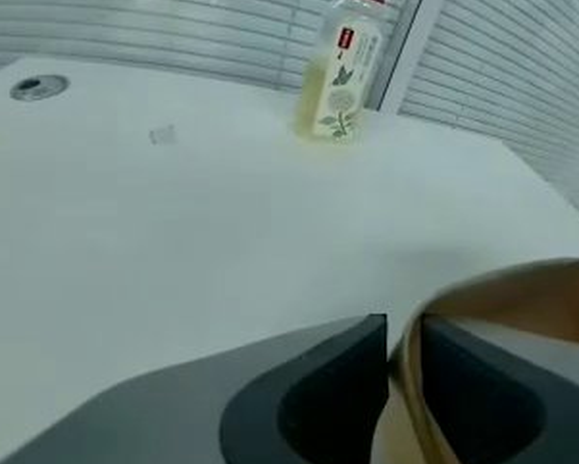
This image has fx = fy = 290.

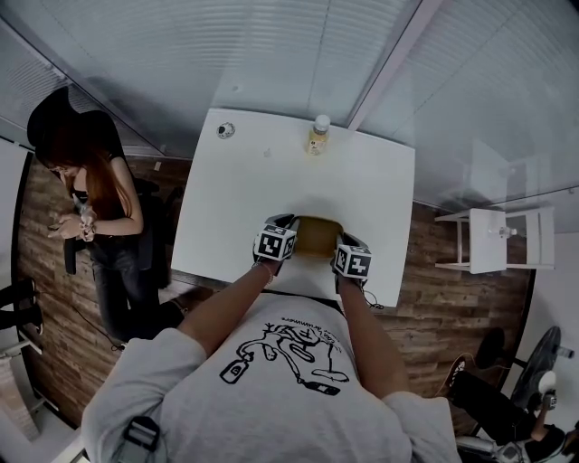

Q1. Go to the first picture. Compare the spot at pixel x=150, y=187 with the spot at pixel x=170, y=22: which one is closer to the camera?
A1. The spot at pixel x=150, y=187.

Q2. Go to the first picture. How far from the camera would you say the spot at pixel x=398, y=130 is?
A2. Around 35.9 centimetres.

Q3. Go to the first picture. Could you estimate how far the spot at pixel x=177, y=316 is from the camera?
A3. Around 15.4 centimetres.

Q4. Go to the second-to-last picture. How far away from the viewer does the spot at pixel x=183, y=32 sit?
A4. Around 32.5 centimetres.

